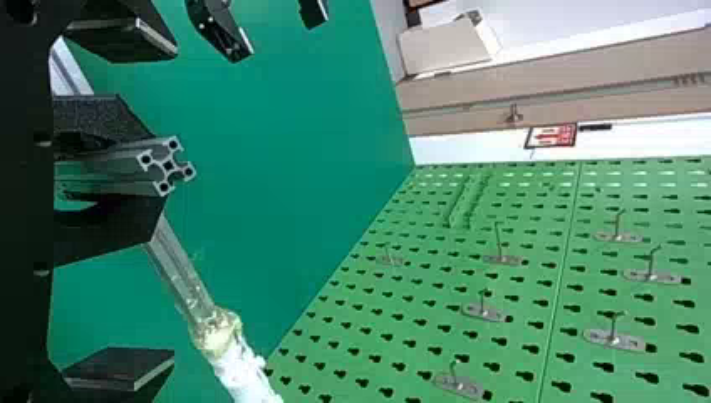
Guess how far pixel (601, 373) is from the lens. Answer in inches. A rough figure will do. 21 in
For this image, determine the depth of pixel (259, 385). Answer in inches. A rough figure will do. 14 in
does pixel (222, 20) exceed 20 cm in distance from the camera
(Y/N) Y
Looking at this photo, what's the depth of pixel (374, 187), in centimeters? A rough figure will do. 106 cm
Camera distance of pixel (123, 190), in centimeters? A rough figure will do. 17 cm
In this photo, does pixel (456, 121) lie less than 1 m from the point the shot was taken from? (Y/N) N
